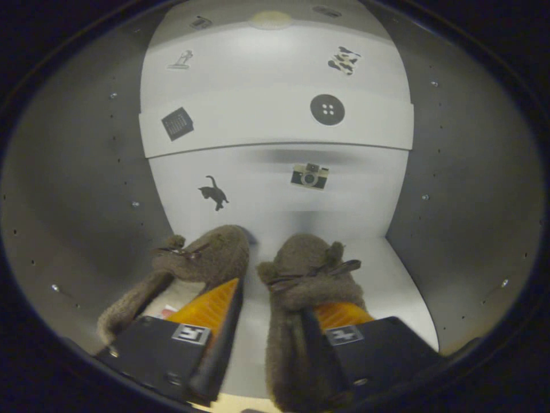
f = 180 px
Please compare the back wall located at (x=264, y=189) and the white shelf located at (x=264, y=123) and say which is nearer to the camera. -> The white shelf.
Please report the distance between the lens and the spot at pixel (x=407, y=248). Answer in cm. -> 20.2 cm.
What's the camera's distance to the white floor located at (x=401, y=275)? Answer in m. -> 0.184 m.
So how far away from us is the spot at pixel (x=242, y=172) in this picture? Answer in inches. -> 8.7 in.
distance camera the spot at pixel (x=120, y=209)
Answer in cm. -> 15.4 cm.
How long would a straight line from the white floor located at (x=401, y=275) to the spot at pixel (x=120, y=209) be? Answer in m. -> 0.361 m.
